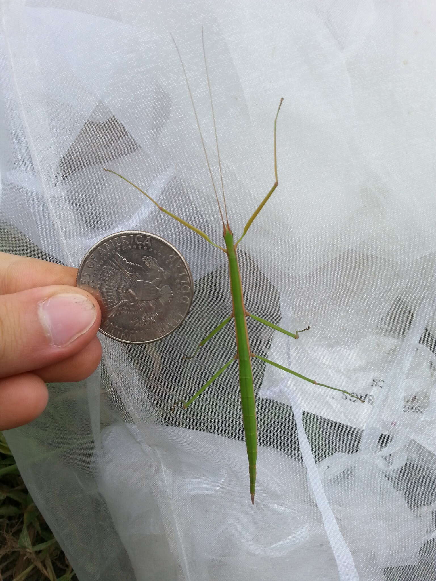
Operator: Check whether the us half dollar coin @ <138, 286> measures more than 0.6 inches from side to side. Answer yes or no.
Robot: yes
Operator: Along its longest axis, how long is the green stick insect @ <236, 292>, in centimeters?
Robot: approx. 12.9 centimeters
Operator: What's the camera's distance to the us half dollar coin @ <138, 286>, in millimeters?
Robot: approx. 157 millimeters
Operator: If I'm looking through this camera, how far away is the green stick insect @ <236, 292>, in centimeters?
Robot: approx. 16.0 centimeters
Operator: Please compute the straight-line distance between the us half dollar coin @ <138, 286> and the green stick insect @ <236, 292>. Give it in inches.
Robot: approx. 1.0 inches
